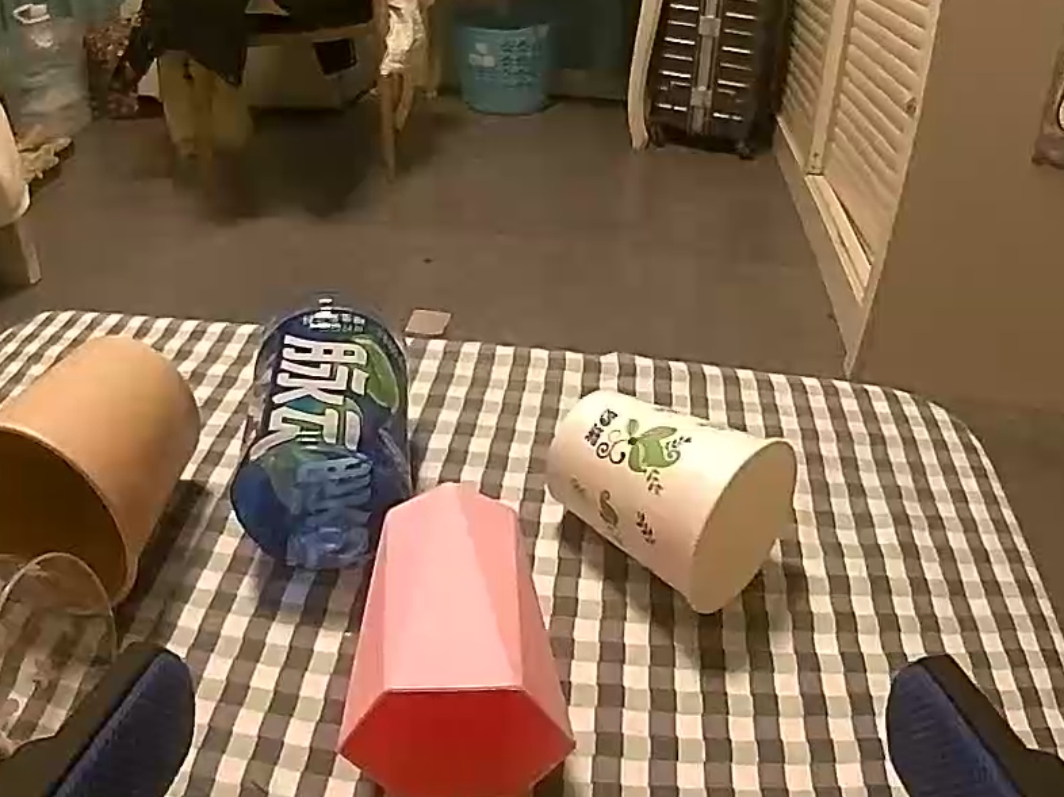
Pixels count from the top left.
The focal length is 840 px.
**Locate the pink faceted cup and estimate the distance from the camera (cm).**
[456, 656], 22.2 centimeters

**Where in the image do you see the brown paper cup, and how far from the camera (in cm)?**
[71, 459], 24.9 centimeters

**I'm about to grab the white printed cup. How wide is it? Give it in cm.**
The breadth of the white printed cup is about 5.9 centimeters.

**Give the pixel coordinates of the blue labelled plastic cup.**
[320, 437]

